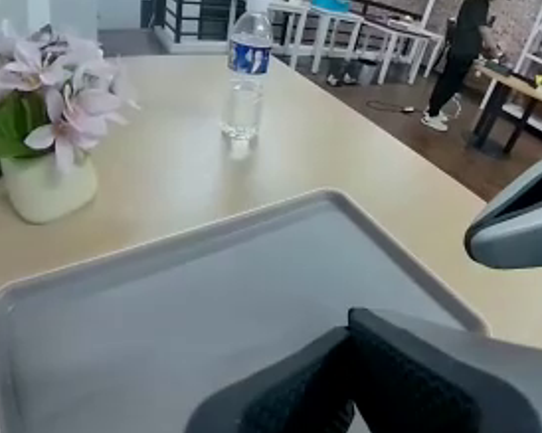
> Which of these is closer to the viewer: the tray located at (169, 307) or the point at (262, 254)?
the tray located at (169, 307)
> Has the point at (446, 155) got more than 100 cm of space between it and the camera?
yes
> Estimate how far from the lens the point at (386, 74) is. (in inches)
150.7 in
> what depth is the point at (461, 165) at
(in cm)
219.3 cm
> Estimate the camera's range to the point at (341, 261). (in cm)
32.1 cm
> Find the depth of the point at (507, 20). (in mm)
3128 mm
